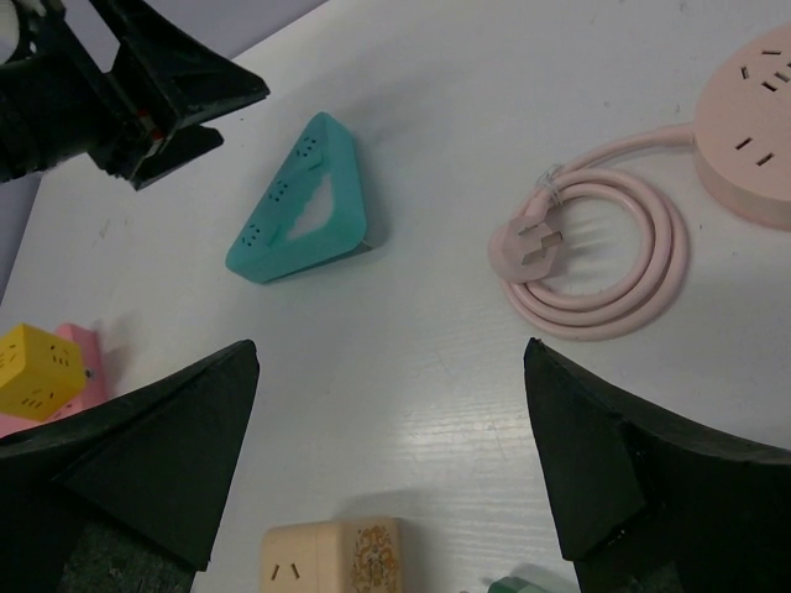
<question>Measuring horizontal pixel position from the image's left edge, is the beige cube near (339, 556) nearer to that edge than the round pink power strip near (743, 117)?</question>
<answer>Yes.</answer>
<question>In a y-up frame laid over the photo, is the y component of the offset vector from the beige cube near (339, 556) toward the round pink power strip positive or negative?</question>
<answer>Positive.</answer>
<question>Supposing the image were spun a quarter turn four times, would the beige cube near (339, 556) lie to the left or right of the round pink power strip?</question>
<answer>Left.</answer>
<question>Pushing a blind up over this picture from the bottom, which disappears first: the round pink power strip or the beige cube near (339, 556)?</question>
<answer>The beige cube.</answer>
